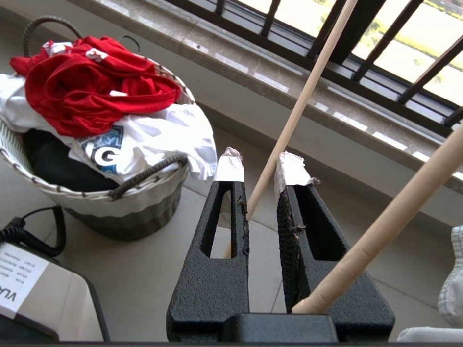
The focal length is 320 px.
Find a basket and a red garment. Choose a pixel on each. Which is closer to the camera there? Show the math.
Basket: at (125, 212), depth ~ 62.3 cm
Red garment: at (73, 78), depth ~ 53.6 cm
Compare the depths: 53.6 < 62.3
Closer: red garment
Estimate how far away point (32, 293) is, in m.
0.53
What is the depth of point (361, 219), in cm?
99.6
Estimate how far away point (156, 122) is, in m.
0.59
